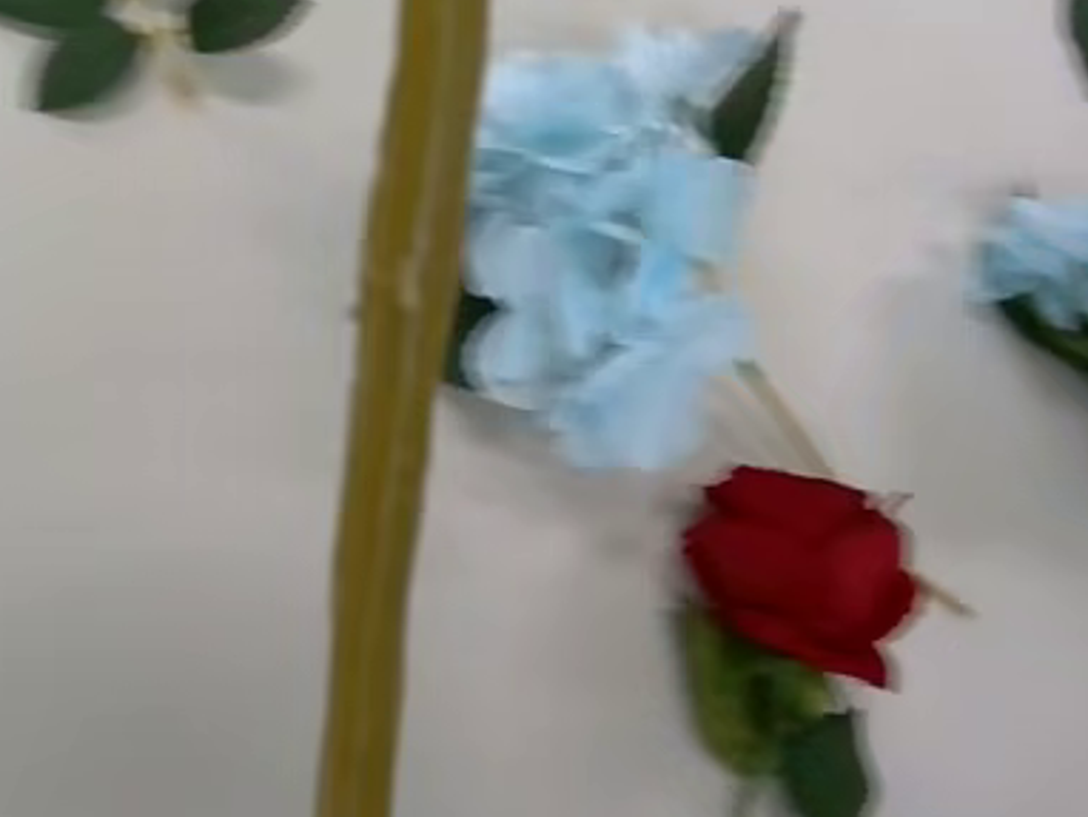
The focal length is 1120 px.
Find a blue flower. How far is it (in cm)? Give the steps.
Location: (1052, 257)
Opposite edges: (1033, 200), (1033, 308)
Span in pixels = 308 − 200 = 108 px
Real span ≈ 5.2 cm
Depth = focal length × real span ÷ span in pixels = 1120 × 5.2 ÷ 108 = 53.9 cm
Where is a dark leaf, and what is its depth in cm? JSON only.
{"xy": [229, 9], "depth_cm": 38.5}
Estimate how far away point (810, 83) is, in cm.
53.8
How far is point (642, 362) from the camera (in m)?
0.349
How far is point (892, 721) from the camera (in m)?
0.431
